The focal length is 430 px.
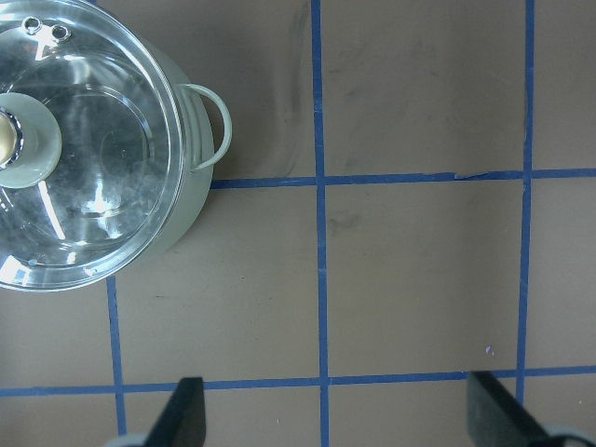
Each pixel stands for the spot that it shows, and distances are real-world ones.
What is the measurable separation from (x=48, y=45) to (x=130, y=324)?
11.88 inches

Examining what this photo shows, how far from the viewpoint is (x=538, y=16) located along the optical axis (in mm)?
461

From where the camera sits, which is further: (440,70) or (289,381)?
(289,381)

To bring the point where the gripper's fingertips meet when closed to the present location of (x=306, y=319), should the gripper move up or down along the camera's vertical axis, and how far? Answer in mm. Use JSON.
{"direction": "down", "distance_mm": 55}

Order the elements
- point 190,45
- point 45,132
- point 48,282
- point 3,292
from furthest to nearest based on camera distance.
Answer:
point 3,292
point 190,45
point 48,282
point 45,132

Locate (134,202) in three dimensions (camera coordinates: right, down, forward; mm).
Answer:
(-143, -15, 363)

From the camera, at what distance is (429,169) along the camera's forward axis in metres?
0.479

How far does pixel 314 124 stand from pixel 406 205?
0.137 m

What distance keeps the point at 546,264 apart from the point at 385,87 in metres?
0.275

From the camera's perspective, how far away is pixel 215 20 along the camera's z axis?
45.8 centimetres

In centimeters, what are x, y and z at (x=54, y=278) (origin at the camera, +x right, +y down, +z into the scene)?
(-21.0, 4.9, 36.2)

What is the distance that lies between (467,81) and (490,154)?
8.4 centimetres

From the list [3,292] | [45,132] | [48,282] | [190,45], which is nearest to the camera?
[45,132]

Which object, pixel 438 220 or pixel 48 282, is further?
pixel 438 220

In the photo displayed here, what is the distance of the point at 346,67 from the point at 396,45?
5.8 centimetres

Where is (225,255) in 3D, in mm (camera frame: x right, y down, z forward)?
(-88, 40, 488)

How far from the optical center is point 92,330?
19.58 inches

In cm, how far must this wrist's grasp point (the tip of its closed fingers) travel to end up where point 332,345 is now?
35.4

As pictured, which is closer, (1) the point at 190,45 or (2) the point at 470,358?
(1) the point at 190,45

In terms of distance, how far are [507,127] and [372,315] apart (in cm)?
25.9

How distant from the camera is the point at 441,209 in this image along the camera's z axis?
0.485 meters

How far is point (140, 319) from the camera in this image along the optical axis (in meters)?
0.497

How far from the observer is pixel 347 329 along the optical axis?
500 millimetres

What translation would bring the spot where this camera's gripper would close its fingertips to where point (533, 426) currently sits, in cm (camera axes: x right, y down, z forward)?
(4.9, -0.7, -4.9)

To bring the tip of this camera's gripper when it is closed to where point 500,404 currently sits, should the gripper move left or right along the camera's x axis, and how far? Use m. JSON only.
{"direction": "right", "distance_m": 0.045}

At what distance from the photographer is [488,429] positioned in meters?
0.129

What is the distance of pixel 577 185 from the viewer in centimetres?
48.4
